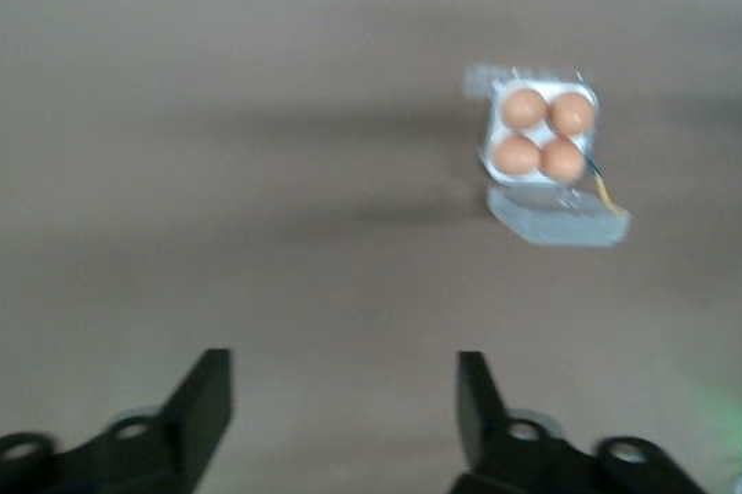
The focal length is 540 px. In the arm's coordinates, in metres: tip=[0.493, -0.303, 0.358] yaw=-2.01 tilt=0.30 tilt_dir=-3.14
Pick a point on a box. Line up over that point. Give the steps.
Box: at (542, 137)
Going straight down, the gripper lands at: (314, 104)
Gap right in the image: about 0.214 m
Gap up in the image: about -0.035 m
Image right, in the arm's axes = (cos(yaw), sin(yaw)) = (cos(-2.01), sin(-2.01)) = (-0.425, -0.905)
Image up, in the arm's axes = (-sin(yaw), cos(yaw)) = (0.905, -0.425)
Move = gap right * image right + gap up * image up = 0.214 * (-0.425, -0.905) + (-0.035) * (0.905, -0.425) = (-0.123, -0.179) m
Target = tip + move = (0.493, -0.303) + (-0.123, -0.179) = (0.370, -0.482) m
Distance to move = sqrt((-0.123)^2 + (-0.179)^2) = 0.217 m
Lined up to begin with (within 0.02 m)? 0.217 >= 0.02, so no
